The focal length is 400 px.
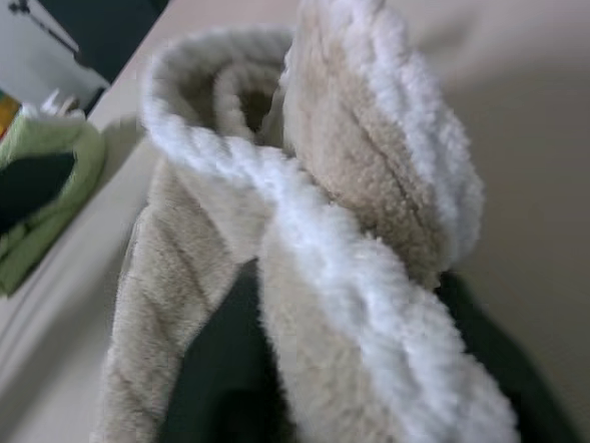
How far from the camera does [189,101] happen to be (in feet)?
0.347

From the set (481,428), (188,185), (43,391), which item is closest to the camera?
(481,428)

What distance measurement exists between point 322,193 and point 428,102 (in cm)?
2.1

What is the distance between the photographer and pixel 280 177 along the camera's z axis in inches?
2.69

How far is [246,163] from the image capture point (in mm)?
74

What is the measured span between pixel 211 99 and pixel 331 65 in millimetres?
54

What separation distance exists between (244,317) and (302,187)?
0.023 meters

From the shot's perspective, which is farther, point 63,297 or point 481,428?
point 63,297

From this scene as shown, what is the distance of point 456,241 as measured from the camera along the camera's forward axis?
61mm

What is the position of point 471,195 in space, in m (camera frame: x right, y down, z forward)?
(0.027, -0.004, 0.061)

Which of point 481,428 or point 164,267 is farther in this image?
point 164,267

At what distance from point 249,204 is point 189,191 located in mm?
28

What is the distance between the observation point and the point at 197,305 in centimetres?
10.0

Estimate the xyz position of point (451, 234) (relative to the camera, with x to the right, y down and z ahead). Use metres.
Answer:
(0.024, 0.002, 0.060)

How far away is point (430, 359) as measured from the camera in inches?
2.16

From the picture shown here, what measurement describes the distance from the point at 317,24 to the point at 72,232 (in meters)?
0.348

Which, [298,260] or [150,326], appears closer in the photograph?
[298,260]

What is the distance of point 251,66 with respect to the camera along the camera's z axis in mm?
118

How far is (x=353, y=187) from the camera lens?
6.2cm

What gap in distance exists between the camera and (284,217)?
6.3 centimetres

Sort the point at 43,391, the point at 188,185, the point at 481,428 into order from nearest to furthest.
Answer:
1. the point at 481,428
2. the point at 188,185
3. the point at 43,391

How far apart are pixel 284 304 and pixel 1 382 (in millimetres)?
316

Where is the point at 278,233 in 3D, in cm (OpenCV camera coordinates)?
(-0.3, 0.2, 6.3)
